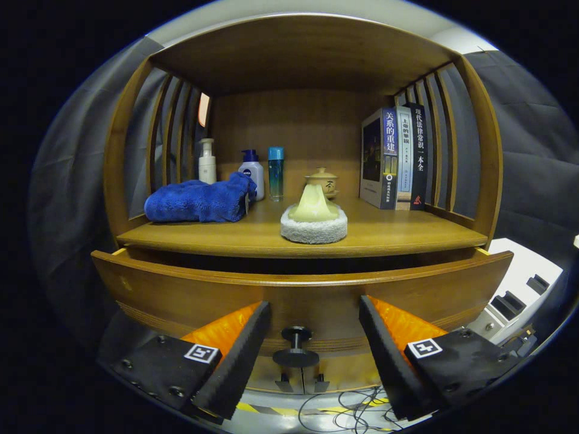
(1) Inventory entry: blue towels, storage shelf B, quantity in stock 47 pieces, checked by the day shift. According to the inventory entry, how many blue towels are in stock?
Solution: The entry lists 47 pieces in stock.
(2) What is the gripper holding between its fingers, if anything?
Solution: Nothing
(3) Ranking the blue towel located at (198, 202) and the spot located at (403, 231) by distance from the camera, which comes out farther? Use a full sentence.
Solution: Between the blue towel located at (198, 202) and the spot located at (403, 231), the one lying at greater depth is the blue towel.
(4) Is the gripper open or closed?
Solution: The gripper is open, with its two fingers spread apart.
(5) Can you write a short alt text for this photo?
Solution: A robot gripper faces a wooden cabinet with books, bottles and a blue towel on its shelf above a partly open drawer.
